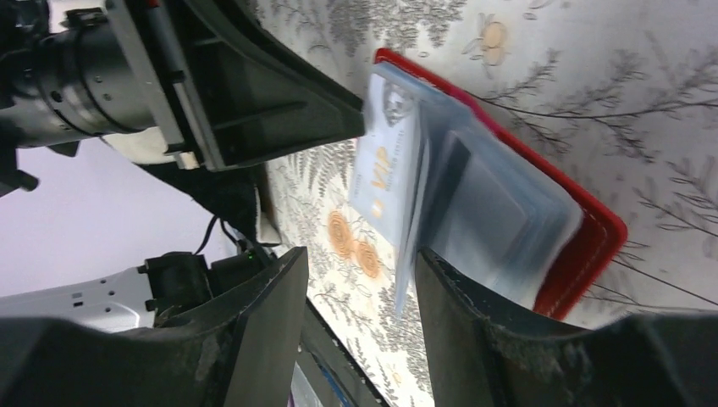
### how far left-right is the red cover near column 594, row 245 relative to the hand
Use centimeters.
right: 8.2

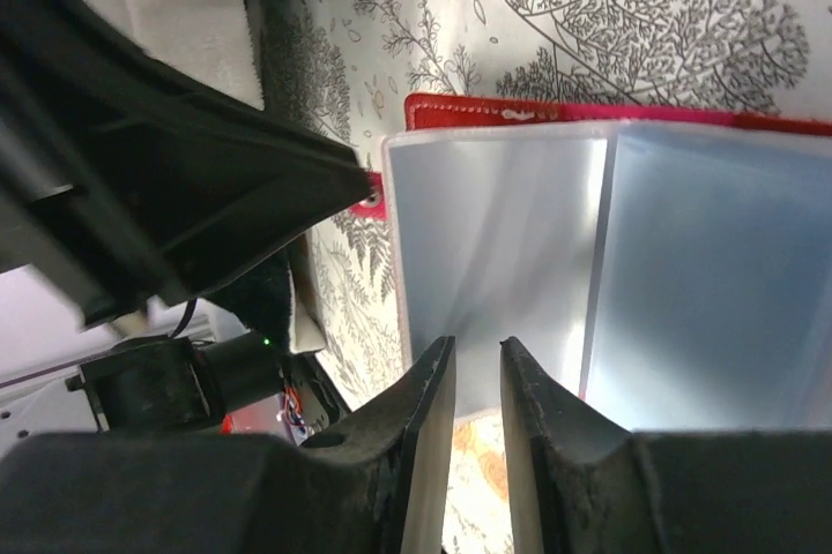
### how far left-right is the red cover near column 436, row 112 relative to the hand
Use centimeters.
left: 1.6

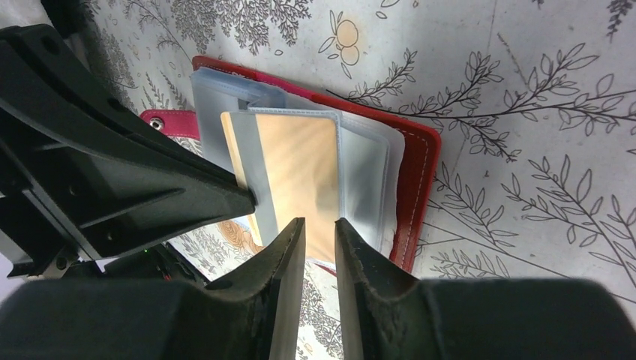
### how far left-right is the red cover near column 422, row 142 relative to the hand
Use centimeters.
right: 3.7

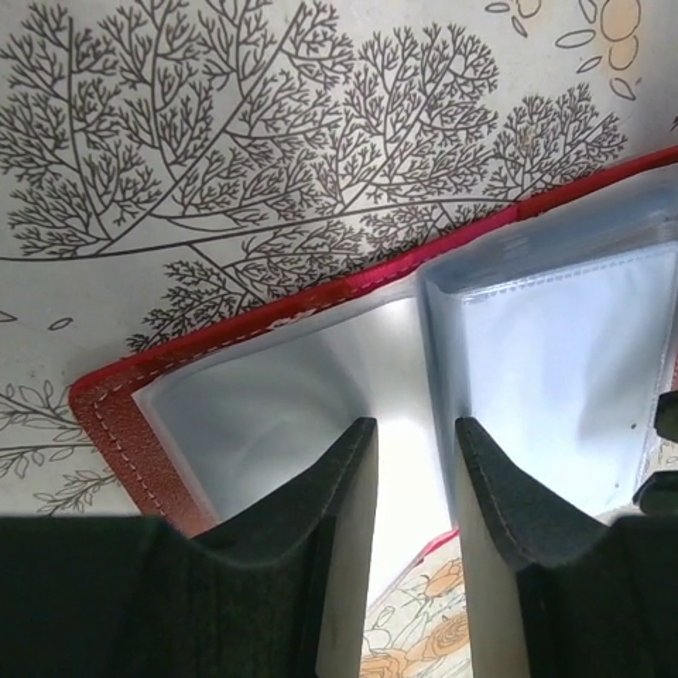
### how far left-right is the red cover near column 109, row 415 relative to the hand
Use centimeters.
left: 6.0

